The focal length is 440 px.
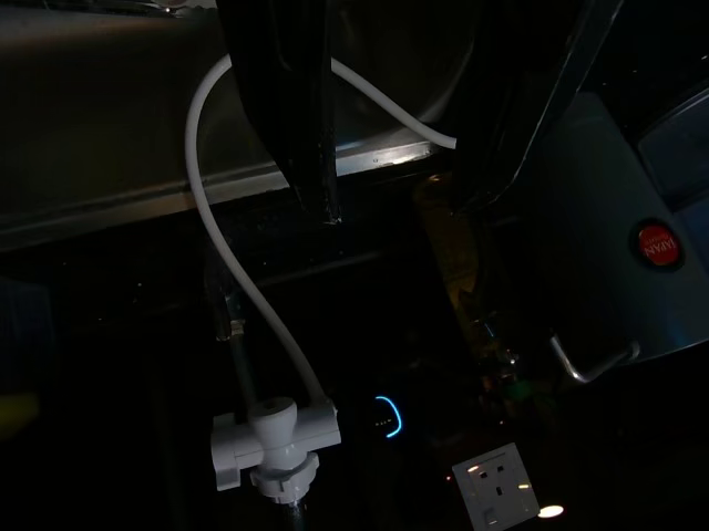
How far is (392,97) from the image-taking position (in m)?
0.41

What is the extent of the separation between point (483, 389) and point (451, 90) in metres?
0.31

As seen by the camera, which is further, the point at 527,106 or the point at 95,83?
the point at 95,83

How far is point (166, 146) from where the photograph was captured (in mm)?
404

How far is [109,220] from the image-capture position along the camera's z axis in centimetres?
40.1

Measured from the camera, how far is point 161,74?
41.6 centimetres

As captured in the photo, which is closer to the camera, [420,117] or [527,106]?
[527,106]

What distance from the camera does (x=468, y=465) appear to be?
1.495 ft

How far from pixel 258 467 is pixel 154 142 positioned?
30.6cm

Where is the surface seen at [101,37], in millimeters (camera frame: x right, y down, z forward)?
(-239, -226, 411)

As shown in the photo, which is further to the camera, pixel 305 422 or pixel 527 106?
pixel 305 422

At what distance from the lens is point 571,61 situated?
62mm

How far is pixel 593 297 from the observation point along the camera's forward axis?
35.6 centimetres

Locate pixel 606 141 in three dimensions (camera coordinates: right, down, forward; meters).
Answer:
(0.220, -0.116, 0.376)

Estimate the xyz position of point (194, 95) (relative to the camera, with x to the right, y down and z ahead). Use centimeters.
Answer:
(-14.4, -16.3, 39.5)

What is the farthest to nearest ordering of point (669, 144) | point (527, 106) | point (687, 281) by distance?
1. point (669, 144)
2. point (687, 281)
3. point (527, 106)

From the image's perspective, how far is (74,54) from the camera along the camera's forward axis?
40.7 cm

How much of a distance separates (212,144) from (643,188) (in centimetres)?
38.6

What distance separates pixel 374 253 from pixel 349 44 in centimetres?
22.1

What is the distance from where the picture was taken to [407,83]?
399 mm

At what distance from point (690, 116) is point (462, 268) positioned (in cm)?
28.9

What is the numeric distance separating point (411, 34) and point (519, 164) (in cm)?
36.0

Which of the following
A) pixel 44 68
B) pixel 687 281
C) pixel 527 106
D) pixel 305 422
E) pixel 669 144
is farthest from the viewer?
pixel 669 144
